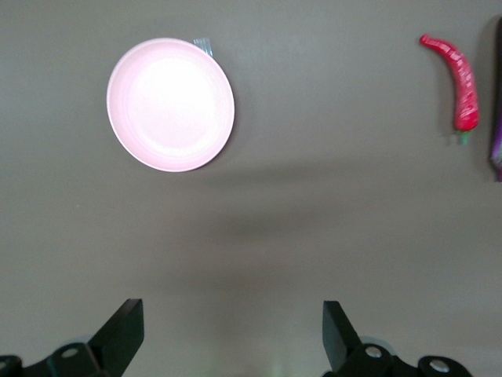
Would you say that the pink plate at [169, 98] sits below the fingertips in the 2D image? No.
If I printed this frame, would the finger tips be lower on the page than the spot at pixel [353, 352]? No.
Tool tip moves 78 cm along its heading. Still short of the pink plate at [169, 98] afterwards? No.
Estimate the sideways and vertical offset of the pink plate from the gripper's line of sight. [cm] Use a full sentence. To point right at the pink plate, I need to shift 12.2 cm to the left and 18.1 cm up.
